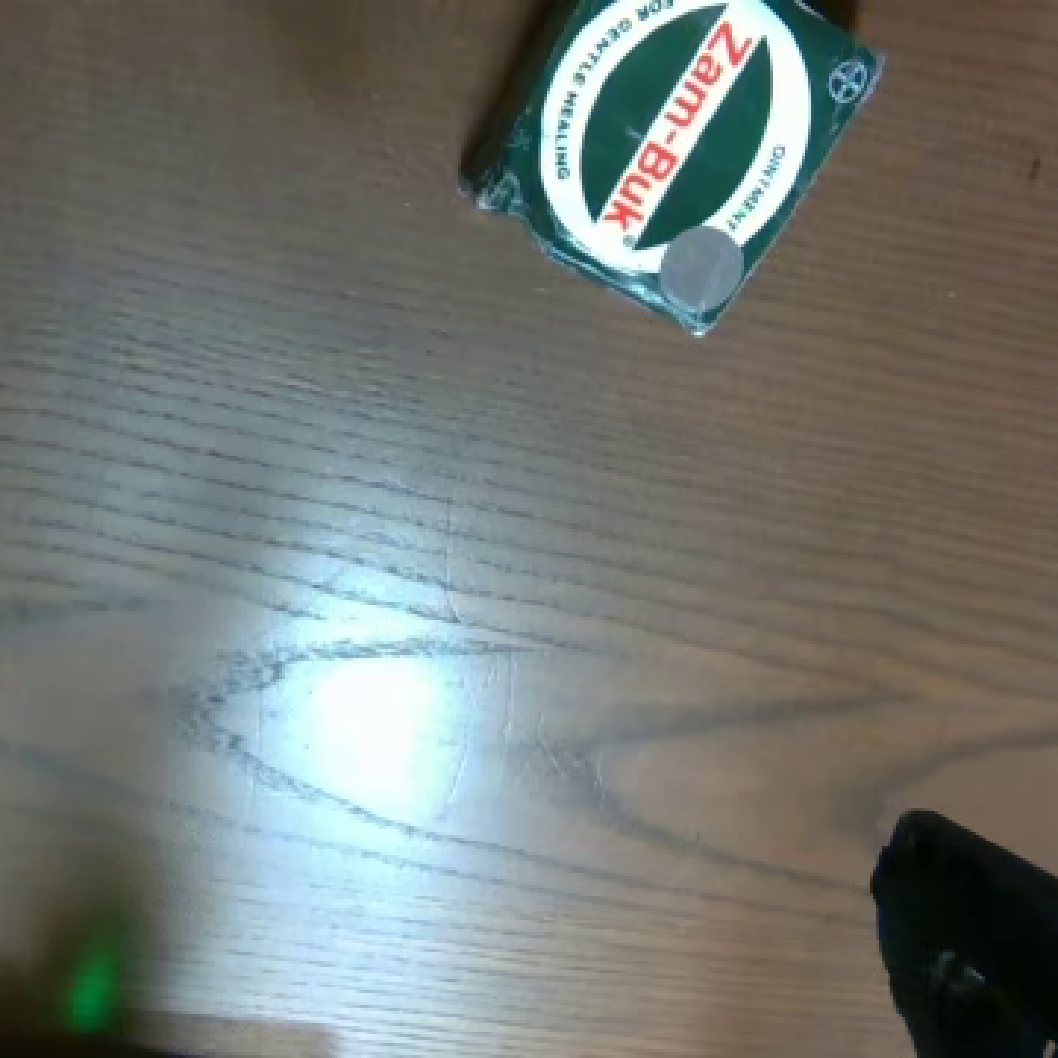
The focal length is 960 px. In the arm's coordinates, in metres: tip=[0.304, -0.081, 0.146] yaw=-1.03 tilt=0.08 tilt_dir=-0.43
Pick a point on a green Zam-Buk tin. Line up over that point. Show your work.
Green Zam-Buk tin: at (686, 101)
Where the gripper would land: (368, 411)
Gap right in the image ≈ 0.061 m
Gap up in the image ≈ 0.073 m
Image right, in the arm's axes = (cos(yaw), sin(yaw)) = (cos(-1.03), sin(-1.03)) = (0.515, -0.857)
Image up, in the arm's axes = (-sin(yaw), cos(yaw)) = (0.857, 0.515)
Move = gap right × image right + gap up × image up = 0.061 × (0.515, -0.857) + 0.073 × (0.857, 0.515) = (0.094, -0.015) m
New position = tip + move = (0.304, -0.081) + (0.094, -0.015) = (0.398, -0.096) m
Distance to move = √(0.094² + (-0.015)²) = 0.095 m
Lined up before moving (within 0.02 m)? 0.095 ≥ 0.02, so no
